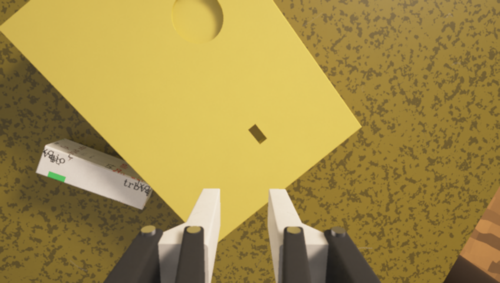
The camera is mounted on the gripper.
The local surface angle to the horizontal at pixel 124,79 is 0 degrees.
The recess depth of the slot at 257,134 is 8 millimetres.
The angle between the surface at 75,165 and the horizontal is 0 degrees.
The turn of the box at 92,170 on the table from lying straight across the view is 24 degrees.
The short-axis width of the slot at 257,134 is 6 millimetres.
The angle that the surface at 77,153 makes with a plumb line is 0 degrees.
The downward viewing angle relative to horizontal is 77 degrees.
